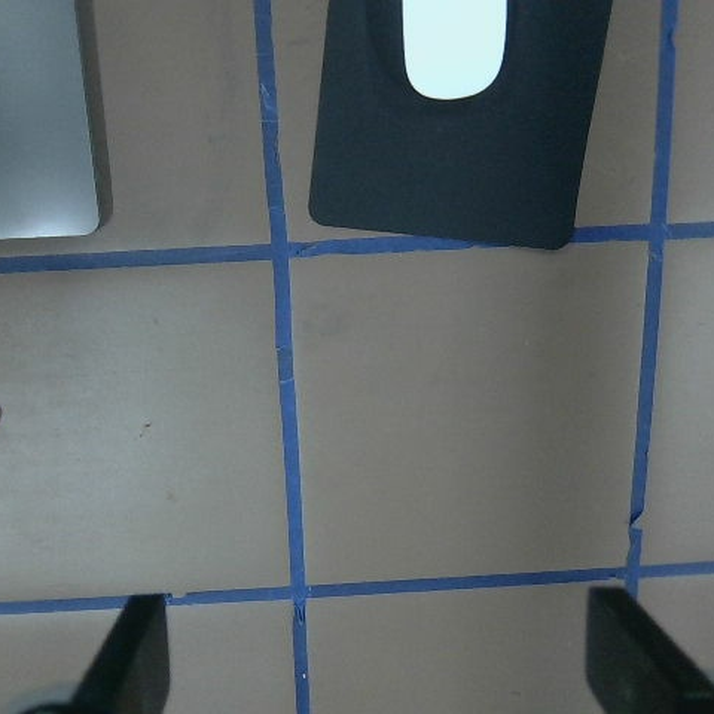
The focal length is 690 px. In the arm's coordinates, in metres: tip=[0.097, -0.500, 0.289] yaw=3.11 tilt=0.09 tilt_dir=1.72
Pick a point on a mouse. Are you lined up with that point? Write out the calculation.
Mouse: at (455, 37)
Where the gripper would land: (334, 366)
Gap right in the picture ≈ 0.073 m
Gap up in the picture ≈ 0.196 m
Picture right, in the arm's axes = (cos(yaw), sin(yaw)) = (cos(3.11), sin(3.11)) = (-1.000, 0.032)
Picture up, in the arm's axes = (-sin(yaw), cos(yaw)) = (-0.032, -1.000)
Move = gap right · picture right + gap up · picture up = 0.073 · (-1.000, 0.032) + 0.196 · (-0.032, -1.000) = (-0.079, -0.194) m
Target = tip + move = (0.097, -0.500) + (-0.079, -0.194) = (0.018, -0.694) m
Length of the move = √((-0.079)² + (-0.194)²) = 0.209 m
Lined up (within 0.02 m)? 0.209 ≥ 0.02, so no
